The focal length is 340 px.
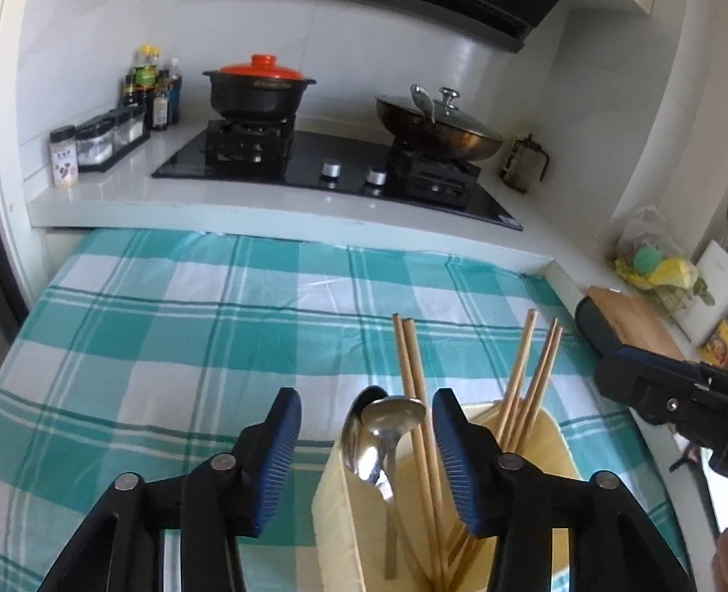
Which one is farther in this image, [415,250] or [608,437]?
[415,250]

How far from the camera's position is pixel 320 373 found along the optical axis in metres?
0.35

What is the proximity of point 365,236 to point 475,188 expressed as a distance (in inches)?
16.97

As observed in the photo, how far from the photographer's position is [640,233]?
0.62m

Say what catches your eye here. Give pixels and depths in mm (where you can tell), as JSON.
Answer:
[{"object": "utensil holder", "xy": [344, 567]}, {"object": "metal spoons", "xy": [386, 430], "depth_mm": 154}, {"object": "teal checked cloth", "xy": [158, 342], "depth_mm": 318}]

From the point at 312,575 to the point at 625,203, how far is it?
3.076 feet

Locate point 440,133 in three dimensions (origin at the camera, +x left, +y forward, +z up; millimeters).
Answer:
(-151, 612, 324)

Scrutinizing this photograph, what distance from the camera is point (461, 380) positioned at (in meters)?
0.38

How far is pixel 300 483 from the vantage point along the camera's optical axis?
0.821ft

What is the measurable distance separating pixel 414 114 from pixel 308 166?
23.5 cm

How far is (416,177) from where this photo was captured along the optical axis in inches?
28.23

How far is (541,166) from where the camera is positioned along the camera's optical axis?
0.91 metres

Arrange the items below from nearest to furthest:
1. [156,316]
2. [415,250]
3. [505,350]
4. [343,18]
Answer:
[156,316]
[505,350]
[415,250]
[343,18]

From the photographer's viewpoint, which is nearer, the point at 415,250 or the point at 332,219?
the point at 332,219

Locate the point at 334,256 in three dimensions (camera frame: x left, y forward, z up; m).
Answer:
(0.045, 0.514, 0.061)

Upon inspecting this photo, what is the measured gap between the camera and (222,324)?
36.3 centimetres

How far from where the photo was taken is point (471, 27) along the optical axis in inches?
27.33

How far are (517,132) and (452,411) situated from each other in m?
1.18
